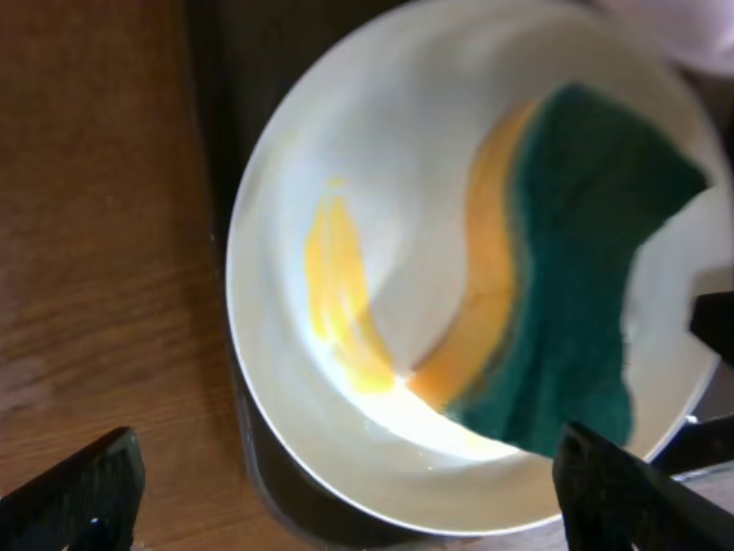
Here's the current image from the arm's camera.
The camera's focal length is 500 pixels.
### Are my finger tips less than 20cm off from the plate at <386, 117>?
yes

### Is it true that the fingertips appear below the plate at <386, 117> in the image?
yes

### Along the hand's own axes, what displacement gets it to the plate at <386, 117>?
right: 1.3cm; up: 4.6cm; forward: 11.3cm

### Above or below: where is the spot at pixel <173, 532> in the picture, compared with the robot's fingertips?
below

